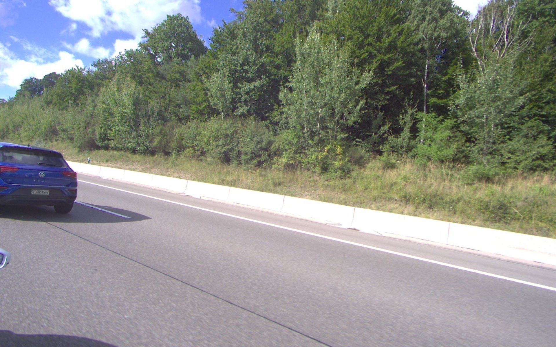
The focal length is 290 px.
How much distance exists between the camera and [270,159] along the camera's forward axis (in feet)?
69.7

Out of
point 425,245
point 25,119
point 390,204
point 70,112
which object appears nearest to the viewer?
point 425,245

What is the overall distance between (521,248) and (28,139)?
6432cm

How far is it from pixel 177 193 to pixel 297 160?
818 cm

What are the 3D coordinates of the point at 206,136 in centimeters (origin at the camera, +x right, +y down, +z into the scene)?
(-668, -398, 2615)

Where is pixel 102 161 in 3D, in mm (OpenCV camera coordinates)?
(-19678, -2129, 31843)

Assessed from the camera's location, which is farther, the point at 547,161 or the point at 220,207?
the point at 547,161

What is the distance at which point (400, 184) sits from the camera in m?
16.1

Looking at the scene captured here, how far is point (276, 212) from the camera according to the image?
13.3m

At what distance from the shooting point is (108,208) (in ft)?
29.2

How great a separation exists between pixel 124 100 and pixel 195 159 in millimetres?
11624

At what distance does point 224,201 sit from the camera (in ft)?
50.6

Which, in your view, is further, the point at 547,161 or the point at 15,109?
the point at 15,109

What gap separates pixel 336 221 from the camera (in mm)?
12382

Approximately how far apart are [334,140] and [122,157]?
79.6 ft

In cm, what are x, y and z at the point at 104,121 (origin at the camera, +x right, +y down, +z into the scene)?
(-2033, -676, 3330)

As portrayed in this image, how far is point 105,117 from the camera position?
33.3 m

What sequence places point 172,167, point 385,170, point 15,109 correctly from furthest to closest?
point 15,109 > point 172,167 > point 385,170

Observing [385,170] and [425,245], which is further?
[385,170]

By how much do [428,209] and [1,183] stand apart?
1559cm

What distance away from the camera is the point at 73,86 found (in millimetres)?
79741

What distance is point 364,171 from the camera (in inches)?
718

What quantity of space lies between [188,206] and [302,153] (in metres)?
9.92
